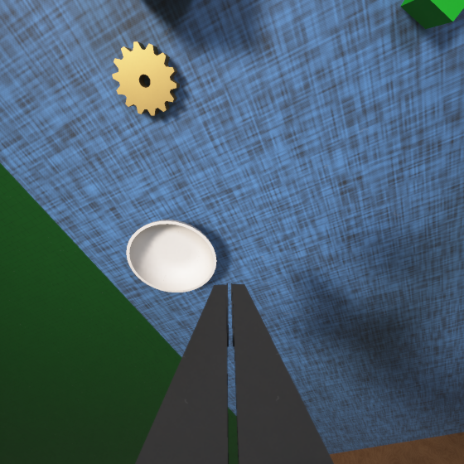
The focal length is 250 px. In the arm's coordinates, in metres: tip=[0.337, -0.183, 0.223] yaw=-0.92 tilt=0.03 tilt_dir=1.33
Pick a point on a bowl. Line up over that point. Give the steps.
Bowl: at (171, 256)
Spot straight below the gripper: (230, 198)
Offset right in the picture ≈ -0.065 m
Offset up in the picture ≈ -0.067 m
Picture right, in the arm's axes = (cos(yaw), sin(yaw)) = (cos(-0.92), sin(-0.92)) = (0.606, -0.796)
Picture up, in the arm's axes = (-sin(yaw), cos(yaw)) = (0.796, 0.606)
Move = offset right * picture right + offset up * picture up = -0.065 * (0.606, -0.796) + (-0.067) * (0.796, 0.606) = (-0.093, 0.011) m
Target = tip + move = (0.337, -0.183) + (-0.093, 0.011) = (0.244, -0.172) m
Length of the move = sqrt((-0.093)^2 + 0.011^2) = 0.094 m
Lined up before moving (within 0.02 m)? 0.094 >= 0.02, so no
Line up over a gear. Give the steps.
Gear: at (136, 77)
Spot straight below the gripper: (230, 198)
Offset right in the picture ≈ -0.067 m
Offset up in the picture ≈ 0.102 m
Picture right, in the arm's axes = (cos(yaw), sin(yaw)) = (cos(-0.92), sin(-0.92)) = (0.606, -0.796)
Picture up, in the arm's axes = (-sin(yaw), cos(yaw)) = (0.796, 0.606)
Move = offset right * picture right + offset up * picture up = -0.067 * (0.606, -0.796) + 0.102 * (0.796, 0.606) = (0.041, 0.115) m
Target = tip + move = (0.337, -0.183) + (0.041, 0.115) = (0.378, -0.068) m
Length of the move = sqrt(0.041^2 + 0.115^2) = 0.122 m
Lined up before moving (within 0.02 m)? 0.122 >= 0.02, so no
